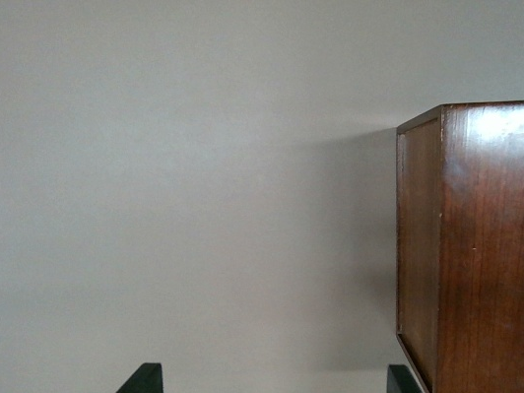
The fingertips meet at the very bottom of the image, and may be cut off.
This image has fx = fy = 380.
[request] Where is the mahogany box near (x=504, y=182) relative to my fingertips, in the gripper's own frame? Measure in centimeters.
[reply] 22.4 centimeters right, 10.2 centimeters up and 24.0 centimeters forward.
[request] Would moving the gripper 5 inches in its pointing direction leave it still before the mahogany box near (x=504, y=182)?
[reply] Yes.
